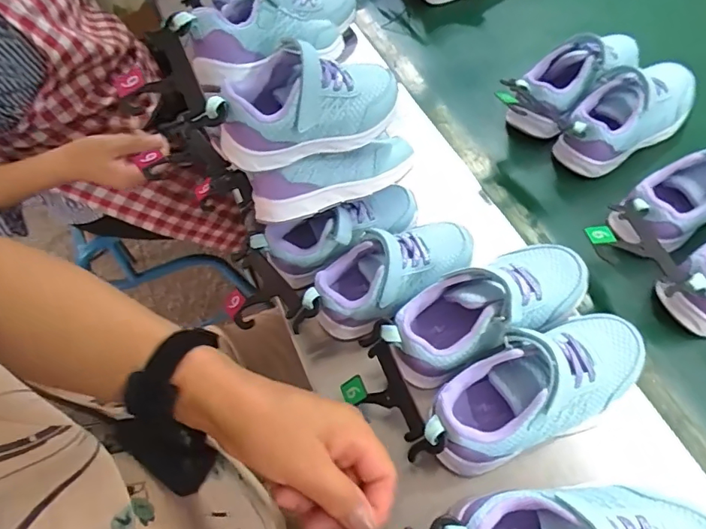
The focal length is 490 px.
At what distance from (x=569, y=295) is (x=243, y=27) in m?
0.340

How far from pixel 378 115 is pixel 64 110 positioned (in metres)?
0.465

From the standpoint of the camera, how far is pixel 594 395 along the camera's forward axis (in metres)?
0.360

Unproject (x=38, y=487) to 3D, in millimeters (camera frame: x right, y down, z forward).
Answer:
(-146, 103, 228)

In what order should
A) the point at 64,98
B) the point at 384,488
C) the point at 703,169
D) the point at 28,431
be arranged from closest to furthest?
1. the point at 28,431
2. the point at 384,488
3. the point at 703,169
4. the point at 64,98

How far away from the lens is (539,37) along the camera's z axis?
672 mm

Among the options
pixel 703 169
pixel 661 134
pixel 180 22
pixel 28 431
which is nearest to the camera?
pixel 28 431

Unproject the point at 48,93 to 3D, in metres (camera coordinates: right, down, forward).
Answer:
(-0.378, -0.212, 0.610)

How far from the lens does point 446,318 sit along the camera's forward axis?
16.54 inches

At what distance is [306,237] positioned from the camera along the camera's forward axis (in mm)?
479

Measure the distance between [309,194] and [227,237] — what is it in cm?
43.2

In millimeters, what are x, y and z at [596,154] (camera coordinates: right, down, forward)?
(252, -114, 509)

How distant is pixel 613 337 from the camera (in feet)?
1.251

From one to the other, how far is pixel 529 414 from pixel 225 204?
1.905 ft

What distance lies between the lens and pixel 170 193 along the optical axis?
0.737 m

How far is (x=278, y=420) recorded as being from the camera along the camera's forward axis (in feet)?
0.961

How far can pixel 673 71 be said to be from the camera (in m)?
0.527

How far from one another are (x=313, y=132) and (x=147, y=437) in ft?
0.820

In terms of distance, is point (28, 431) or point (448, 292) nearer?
point (28, 431)

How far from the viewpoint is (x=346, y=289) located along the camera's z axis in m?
0.447

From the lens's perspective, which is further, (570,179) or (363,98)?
(570,179)

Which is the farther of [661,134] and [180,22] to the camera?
[661,134]

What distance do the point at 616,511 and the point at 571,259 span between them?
0.193 meters
